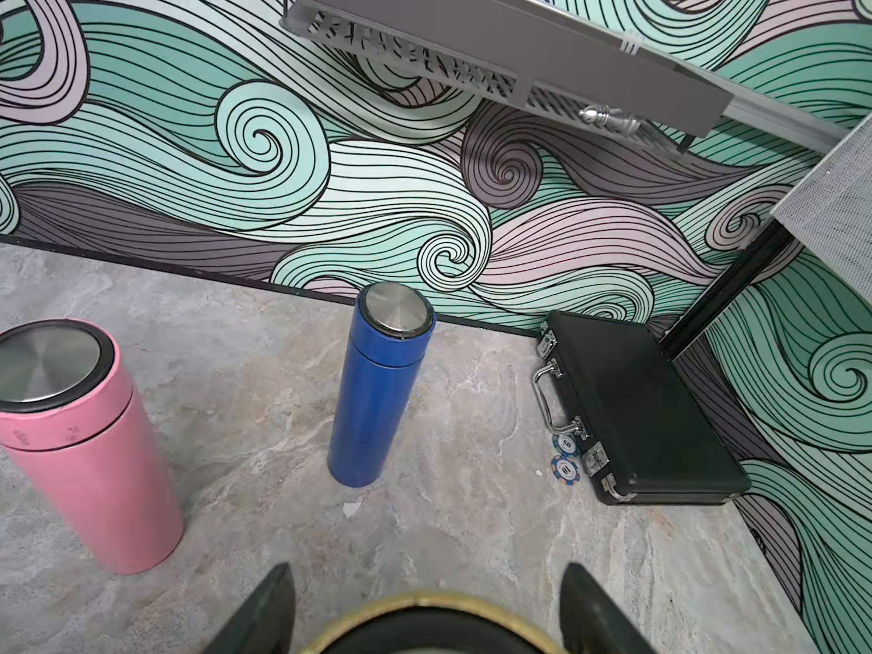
The scene depth at the steel lid near x=397, y=311 is 299 mm.
distance from the pink flask near x=45, y=386 to the steel lid near x=397, y=311 is roughly 202 mm
The span of the steel lid near x=397, y=311 from edge to edge is 58 mm.
